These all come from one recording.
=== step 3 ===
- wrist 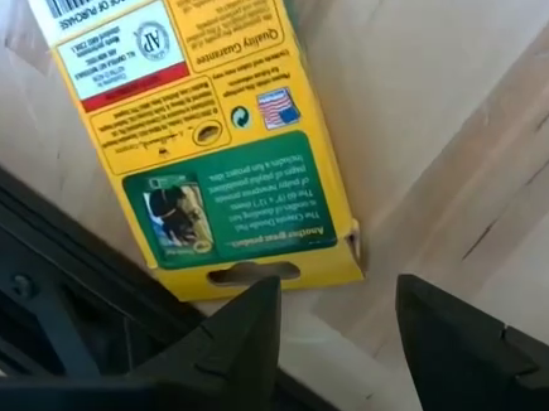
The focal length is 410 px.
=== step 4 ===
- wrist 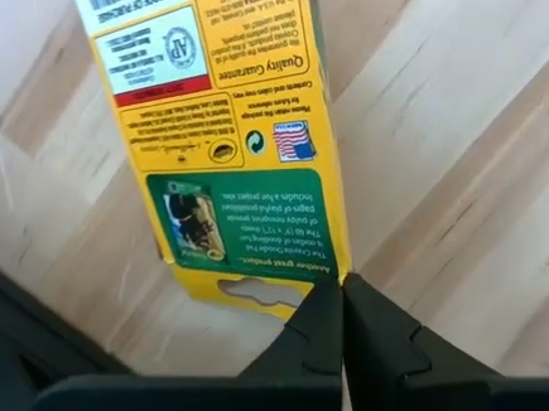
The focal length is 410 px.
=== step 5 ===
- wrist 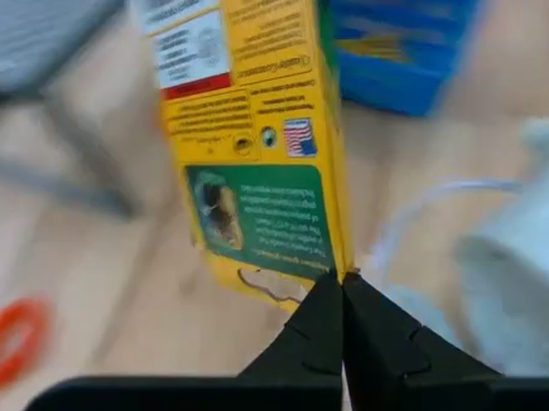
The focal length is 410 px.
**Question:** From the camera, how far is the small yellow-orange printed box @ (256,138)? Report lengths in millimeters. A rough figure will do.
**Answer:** Maybe 114 mm.

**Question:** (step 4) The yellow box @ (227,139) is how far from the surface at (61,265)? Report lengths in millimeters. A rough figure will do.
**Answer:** I'd say 92 mm.

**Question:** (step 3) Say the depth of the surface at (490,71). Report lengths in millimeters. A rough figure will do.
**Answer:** That's 96 mm.

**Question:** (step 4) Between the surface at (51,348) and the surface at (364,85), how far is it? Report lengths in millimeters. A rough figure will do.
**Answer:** I'd say 143 mm.

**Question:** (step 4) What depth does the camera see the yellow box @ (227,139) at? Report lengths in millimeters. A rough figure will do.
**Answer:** About 107 mm.

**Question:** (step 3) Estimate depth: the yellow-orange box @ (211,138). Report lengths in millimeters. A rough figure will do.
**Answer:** I'd estimate 113 mm.

